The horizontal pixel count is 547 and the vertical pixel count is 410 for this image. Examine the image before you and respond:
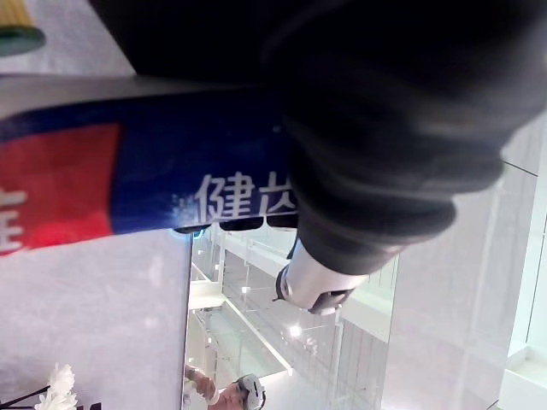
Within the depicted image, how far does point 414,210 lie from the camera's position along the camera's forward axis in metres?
0.069

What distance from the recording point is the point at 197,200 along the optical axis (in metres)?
0.079

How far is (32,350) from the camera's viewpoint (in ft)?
1.083

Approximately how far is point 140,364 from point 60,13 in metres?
0.490

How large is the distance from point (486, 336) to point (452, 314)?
0.246m

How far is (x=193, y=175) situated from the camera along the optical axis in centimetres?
7.5

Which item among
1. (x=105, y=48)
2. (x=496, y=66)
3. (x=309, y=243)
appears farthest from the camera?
(x=105, y=48)

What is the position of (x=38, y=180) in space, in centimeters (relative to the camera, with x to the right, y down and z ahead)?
(-5.5, -0.7, 5.9)

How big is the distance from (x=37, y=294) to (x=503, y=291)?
164.8 cm

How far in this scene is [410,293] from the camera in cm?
116.6

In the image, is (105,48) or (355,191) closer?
(355,191)

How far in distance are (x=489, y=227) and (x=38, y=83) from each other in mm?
1441

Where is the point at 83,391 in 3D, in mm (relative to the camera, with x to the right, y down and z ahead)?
(-284, 257, 369)

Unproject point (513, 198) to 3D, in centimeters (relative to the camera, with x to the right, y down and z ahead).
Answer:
(103.8, -6.5, 114.9)

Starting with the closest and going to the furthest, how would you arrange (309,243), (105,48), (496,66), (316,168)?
1. (496,66)
2. (316,168)
3. (309,243)
4. (105,48)

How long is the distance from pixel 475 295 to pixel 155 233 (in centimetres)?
137.9

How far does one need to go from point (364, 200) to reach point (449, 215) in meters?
0.027

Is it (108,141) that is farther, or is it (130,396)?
(130,396)

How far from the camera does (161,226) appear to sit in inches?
3.28

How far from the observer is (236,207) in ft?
0.279

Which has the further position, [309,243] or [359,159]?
[309,243]

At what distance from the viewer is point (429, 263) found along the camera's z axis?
1121mm

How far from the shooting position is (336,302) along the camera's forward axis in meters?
0.137
